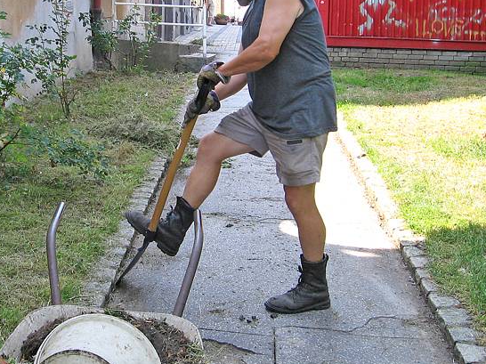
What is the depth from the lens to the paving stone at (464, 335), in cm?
346.3
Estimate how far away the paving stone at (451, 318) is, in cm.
364.3
